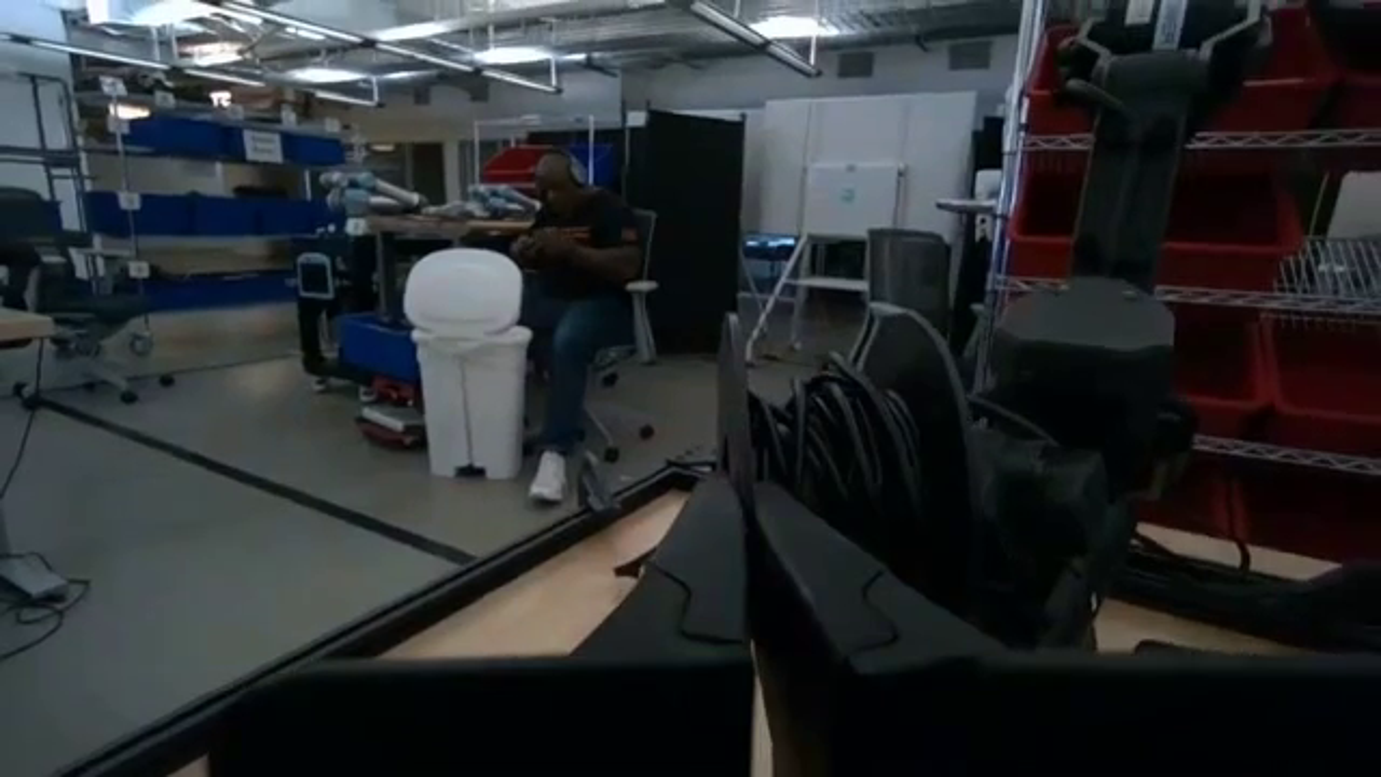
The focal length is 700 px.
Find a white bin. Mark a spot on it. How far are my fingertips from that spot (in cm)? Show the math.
Where the fingertips would meet: pixel (759, 516), depth ≈ 11.0 cm
White bin: pixel (471, 367), depth ≈ 268.1 cm
Forward = object depth − fingertip depth = 268.1 − 11.0 = 257.1 cm
Right of the fingertips ≈ -86.8 cm
Down from the fingertips ≈ -12.0 cm
Total distance = √(forward² + right² + down²) = √(257.1² + (-86.8)² + (-12.0)²) = 271.6 cm
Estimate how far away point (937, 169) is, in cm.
394.1
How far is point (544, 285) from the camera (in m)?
2.869
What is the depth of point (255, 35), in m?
5.068
